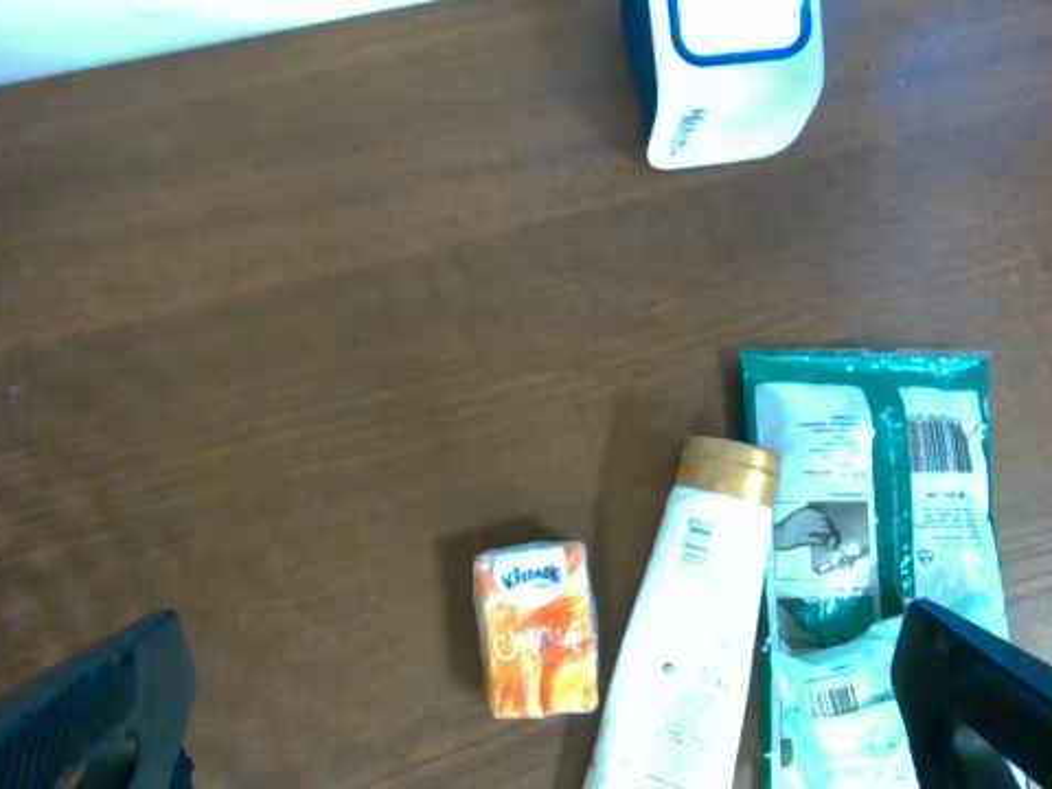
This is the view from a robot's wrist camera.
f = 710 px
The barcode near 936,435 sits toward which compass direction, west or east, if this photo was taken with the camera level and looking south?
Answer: west
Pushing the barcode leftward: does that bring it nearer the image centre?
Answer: yes
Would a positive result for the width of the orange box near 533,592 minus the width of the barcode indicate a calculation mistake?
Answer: no
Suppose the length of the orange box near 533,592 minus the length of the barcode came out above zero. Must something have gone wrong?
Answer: no
